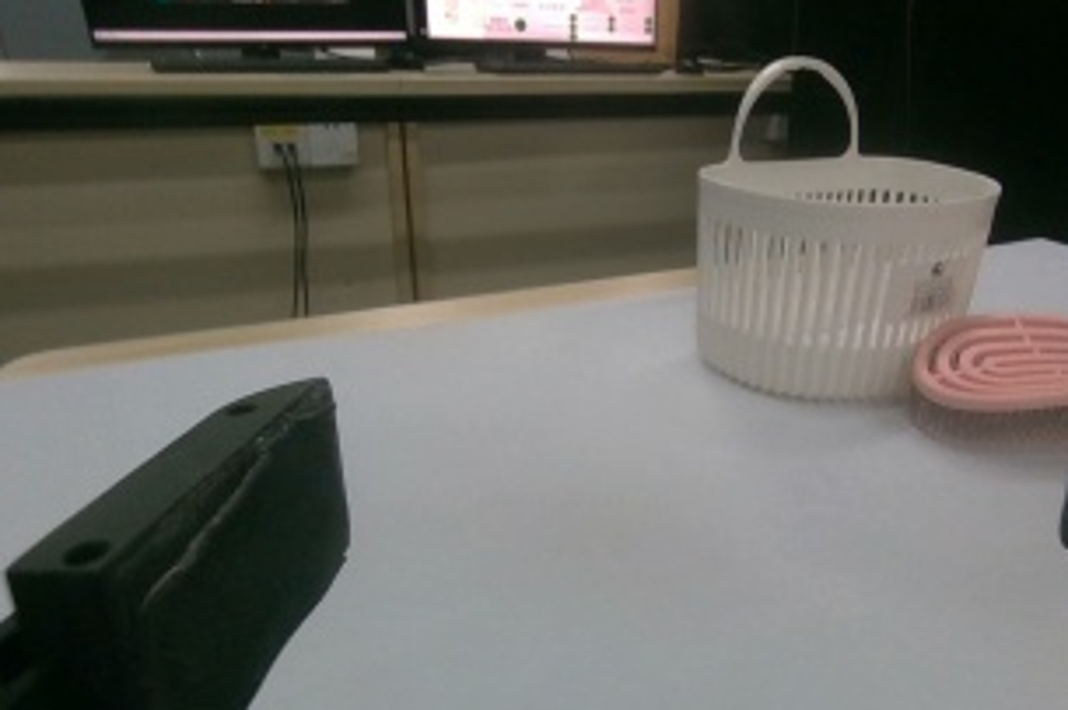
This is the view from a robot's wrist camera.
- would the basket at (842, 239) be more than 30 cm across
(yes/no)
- No.
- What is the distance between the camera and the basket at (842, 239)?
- Approx. 34.5 cm.
